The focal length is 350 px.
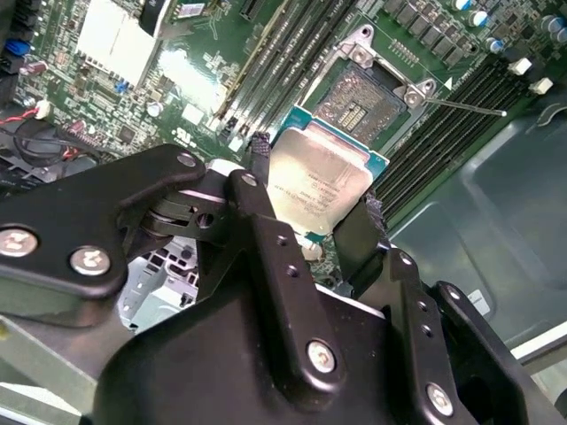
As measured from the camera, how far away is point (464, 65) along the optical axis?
8.93 inches

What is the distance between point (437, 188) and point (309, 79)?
131mm

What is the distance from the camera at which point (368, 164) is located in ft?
0.478

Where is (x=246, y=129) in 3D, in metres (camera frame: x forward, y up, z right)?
(0.258, 0.059, -0.026)

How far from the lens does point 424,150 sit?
256 mm

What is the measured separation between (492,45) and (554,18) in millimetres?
35

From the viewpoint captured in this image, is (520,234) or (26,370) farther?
(520,234)

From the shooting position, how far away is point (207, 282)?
100 mm

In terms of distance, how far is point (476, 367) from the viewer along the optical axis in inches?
3.62

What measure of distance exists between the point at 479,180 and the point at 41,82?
326 millimetres

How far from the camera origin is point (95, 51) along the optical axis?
235 millimetres

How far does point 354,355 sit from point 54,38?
28.2 centimetres

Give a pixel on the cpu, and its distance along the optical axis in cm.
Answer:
[329,166], 14.0 cm

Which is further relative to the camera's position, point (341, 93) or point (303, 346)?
point (341, 93)

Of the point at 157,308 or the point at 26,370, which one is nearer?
the point at 26,370

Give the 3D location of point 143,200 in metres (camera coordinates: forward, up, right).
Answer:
(0.085, 0.002, -0.033)

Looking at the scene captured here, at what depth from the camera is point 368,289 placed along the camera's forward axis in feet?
0.387

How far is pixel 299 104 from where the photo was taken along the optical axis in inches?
9.78
